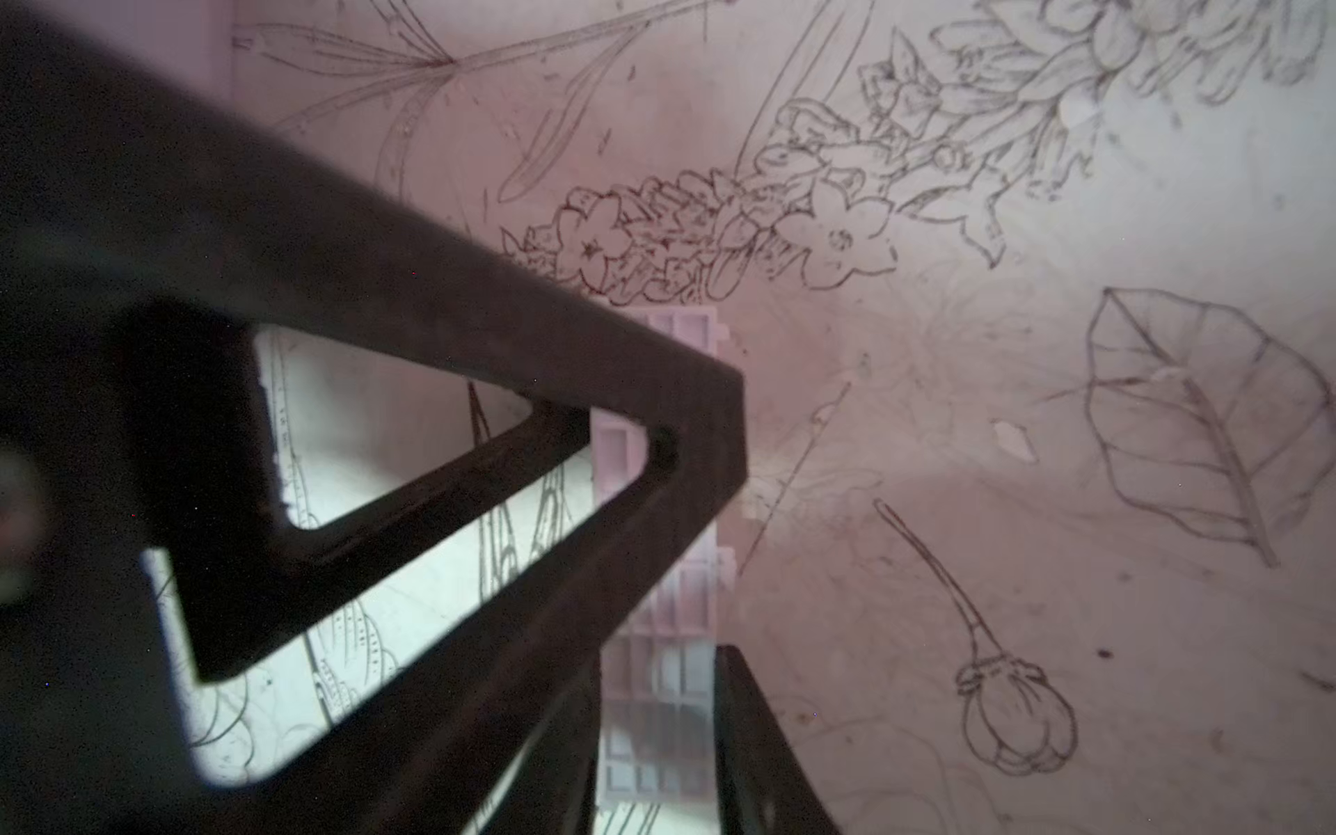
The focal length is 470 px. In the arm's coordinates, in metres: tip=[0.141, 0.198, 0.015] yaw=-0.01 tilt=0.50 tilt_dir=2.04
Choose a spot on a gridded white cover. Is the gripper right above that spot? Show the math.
Gridded white cover: at (656, 746)
Spot straight below the gripper: (660, 674)
Gap right in the picture: about -0.001 m
Gap up in the picture: about -0.015 m
Picture right, in the arm's axes = (cos(yaw), sin(yaw)) = (cos(-0.01), sin(-0.01)) = (1.000, -0.010)
Picture up, in the arm's axes = (-sin(yaw), cos(yaw)) = (0.010, 1.000)
Move = gap right * picture right + gap up * picture up = -0.001 * (1.000, -0.010) + (-0.015) * (0.010, 1.000) = (-0.001, -0.015) m
Goal = tip + move = (0.141, 0.198) + (-0.001, -0.015) = (0.140, 0.183) m
Length of the move = sqrt((-0.001)^2 + (-0.015)^2) = 0.015 m
Lined up (within 0.02 m)? 0.015 < 0.02, so yes
